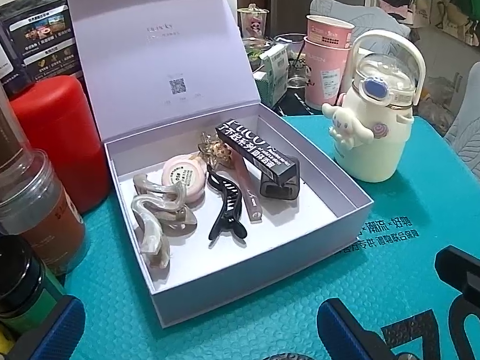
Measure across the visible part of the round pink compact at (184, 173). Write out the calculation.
Physical size ~ 5.3 cm
Edge pixels: (167, 161), (204, 188)
Apparent size = sqrt((204 - 167)**2 + (188 - 161)**2) = 46 px
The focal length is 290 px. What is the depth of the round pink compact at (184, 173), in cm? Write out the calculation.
Depth = focal length * physical size / apparent size = 290 * 5.3 / 46 = 33.4 cm
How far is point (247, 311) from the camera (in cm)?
24.5
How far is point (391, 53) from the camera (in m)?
0.248
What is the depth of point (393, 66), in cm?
24.9
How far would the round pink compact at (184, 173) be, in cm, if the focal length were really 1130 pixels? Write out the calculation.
Depth = focal length * physical size / apparent size = 1130 * 5.3 / 46 = 130.2 cm
